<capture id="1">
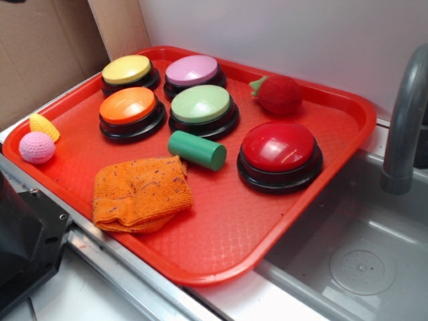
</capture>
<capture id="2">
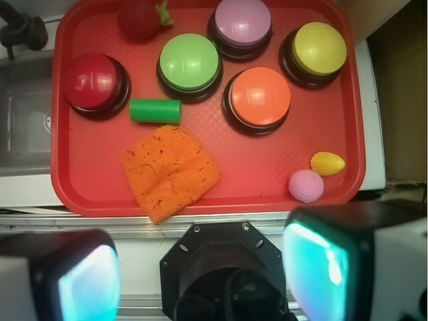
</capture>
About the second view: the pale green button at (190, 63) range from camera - 26.0cm
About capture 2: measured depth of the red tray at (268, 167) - 29.2cm
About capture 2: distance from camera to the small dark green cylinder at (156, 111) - 26.2cm
